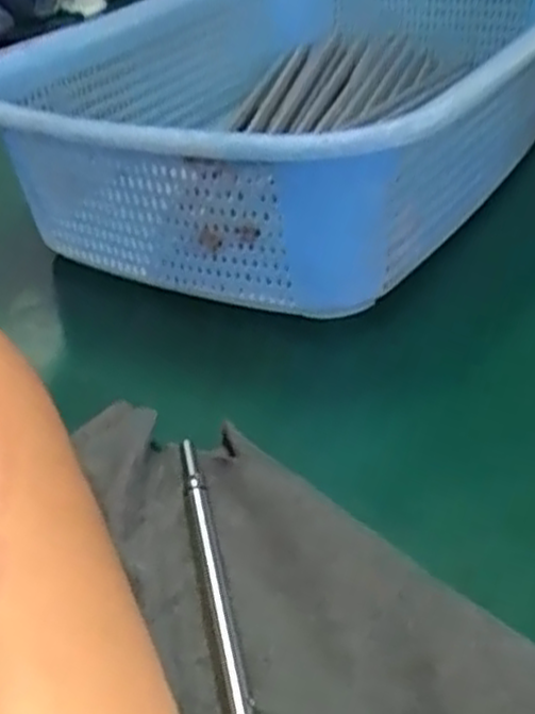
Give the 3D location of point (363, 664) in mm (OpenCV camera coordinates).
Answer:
(25, 81, 218)

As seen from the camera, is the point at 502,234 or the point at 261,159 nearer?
the point at 261,159

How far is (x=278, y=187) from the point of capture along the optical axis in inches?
12.30

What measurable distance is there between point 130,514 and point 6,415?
0.054 metres

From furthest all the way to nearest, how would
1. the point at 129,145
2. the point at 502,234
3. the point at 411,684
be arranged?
the point at 502,234
the point at 129,145
the point at 411,684

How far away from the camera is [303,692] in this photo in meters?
0.214

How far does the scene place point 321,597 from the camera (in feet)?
0.772

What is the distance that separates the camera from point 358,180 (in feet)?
0.986

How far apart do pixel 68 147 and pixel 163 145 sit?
6.0 cm

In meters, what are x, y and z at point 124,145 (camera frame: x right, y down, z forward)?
(-0.054, -0.080, 0.324)

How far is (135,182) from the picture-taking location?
0.346m

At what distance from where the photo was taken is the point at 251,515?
26.4cm

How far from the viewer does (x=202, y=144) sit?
305mm

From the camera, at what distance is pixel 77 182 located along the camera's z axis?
0.368 m

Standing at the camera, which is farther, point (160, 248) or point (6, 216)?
point (6, 216)

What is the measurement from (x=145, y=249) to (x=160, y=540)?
154 mm

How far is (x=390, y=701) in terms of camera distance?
8.13 inches

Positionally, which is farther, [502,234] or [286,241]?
[502,234]

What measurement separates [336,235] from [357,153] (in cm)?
4.5

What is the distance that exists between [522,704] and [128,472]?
0.454 feet

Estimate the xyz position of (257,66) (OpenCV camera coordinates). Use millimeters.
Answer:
(-6, -181, 539)

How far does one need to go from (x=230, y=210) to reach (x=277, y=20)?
26.1 cm

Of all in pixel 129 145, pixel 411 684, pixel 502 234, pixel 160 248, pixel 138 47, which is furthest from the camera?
pixel 502 234
